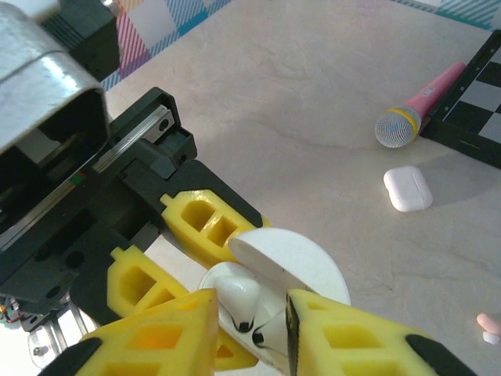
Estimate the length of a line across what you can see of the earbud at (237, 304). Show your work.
Actual span: about 1.7 cm
Opposite edges: (237, 276), (237, 330)
Apparent span = 330 - 276 = 54 px
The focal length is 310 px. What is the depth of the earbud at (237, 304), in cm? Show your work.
Distance = focal length * actual span / apparent span = 310 * 1.7 / 54 = 9.8 cm
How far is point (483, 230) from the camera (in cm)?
34.1
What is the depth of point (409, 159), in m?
0.40
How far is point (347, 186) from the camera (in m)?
0.41
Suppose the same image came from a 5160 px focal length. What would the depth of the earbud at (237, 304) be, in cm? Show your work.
Distance = focal length * actual span / apparent span = 5160 * 1.7 / 54 = 162.4 cm
